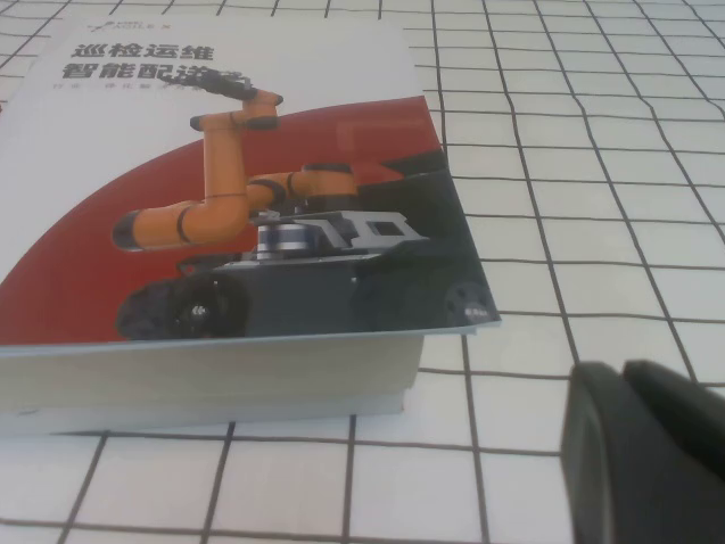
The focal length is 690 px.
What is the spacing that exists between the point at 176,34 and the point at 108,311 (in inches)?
9.09

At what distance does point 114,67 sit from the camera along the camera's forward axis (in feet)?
1.208

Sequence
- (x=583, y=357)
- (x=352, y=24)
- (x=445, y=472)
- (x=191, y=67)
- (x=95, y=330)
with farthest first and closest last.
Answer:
(x=352, y=24) > (x=191, y=67) > (x=583, y=357) > (x=445, y=472) > (x=95, y=330)

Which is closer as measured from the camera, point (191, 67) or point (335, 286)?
point (335, 286)

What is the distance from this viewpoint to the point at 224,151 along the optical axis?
0.310 m

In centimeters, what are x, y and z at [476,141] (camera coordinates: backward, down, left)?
(-44.8, -8.4, -7.4)

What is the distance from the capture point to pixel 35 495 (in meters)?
0.248

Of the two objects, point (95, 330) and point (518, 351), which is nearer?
point (95, 330)

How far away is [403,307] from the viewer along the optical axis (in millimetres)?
233

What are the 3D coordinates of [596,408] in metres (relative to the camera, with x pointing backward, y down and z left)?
(-0.098, 0.019, -0.033)

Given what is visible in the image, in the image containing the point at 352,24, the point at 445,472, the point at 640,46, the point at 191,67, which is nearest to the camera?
the point at 445,472

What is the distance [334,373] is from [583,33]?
45.9 centimetres

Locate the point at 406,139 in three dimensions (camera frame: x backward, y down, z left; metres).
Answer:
(-0.324, -0.062, -0.021)

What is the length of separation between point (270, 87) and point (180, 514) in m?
0.219

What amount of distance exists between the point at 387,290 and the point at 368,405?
0.182 feet

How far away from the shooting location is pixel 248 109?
0.341m

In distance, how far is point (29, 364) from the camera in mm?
233

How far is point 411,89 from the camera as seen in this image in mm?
365

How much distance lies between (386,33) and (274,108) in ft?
0.379

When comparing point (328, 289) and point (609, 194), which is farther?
point (609, 194)

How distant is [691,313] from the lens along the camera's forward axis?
0.326 metres

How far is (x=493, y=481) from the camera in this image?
253 mm

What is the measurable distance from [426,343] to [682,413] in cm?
21.1
